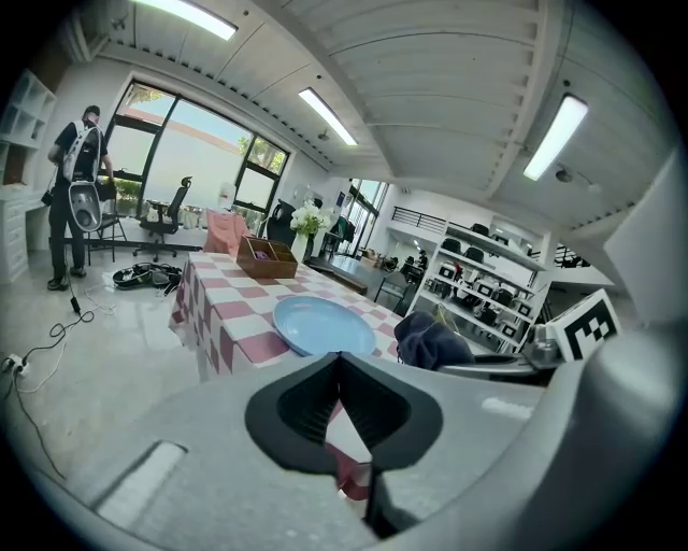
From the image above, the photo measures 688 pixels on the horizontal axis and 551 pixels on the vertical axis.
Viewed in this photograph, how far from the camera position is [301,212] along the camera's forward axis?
2.336 ft

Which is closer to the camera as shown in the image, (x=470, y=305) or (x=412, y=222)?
(x=470, y=305)

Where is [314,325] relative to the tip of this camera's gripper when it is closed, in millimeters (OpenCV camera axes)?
(-69, 78, 282)

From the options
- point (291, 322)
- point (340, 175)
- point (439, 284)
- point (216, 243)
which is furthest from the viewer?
point (340, 175)

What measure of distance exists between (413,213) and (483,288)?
11.278ft

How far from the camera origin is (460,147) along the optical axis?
1.677 metres

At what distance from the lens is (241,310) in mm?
336

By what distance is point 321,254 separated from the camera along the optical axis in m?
4.832

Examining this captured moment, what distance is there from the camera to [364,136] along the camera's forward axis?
7.644 feet

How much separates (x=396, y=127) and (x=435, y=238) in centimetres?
352.6

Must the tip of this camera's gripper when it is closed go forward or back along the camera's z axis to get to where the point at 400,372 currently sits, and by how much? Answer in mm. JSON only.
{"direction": "back", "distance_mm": 35}

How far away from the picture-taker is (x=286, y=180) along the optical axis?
3258mm

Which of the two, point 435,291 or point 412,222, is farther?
point 412,222

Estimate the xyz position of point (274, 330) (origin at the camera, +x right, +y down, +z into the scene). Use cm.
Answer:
(-13.6, 12.3, 32.0)

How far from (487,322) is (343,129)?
12.122 ft

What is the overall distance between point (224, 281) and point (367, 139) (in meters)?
3.222

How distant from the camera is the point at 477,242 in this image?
89.31 inches

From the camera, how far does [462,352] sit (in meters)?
0.138

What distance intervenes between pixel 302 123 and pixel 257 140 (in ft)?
3.294

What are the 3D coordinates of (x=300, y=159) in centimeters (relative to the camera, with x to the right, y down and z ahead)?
(-89.7, -263.7, 329.5)

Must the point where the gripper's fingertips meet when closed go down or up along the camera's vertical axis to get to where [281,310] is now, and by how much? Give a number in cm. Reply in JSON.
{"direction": "down", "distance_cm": 3.5}

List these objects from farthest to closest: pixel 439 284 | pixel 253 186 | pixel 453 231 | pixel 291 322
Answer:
pixel 253 186 > pixel 439 284 > pixel 453 231 > pixel 291 322

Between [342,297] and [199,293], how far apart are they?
1.654 ft

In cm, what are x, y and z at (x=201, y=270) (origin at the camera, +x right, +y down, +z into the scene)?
(-42.9, -0.7, 42.0)

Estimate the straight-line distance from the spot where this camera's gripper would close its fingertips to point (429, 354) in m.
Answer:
0.100

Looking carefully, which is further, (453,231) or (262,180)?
(262,180)

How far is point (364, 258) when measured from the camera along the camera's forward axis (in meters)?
5.511
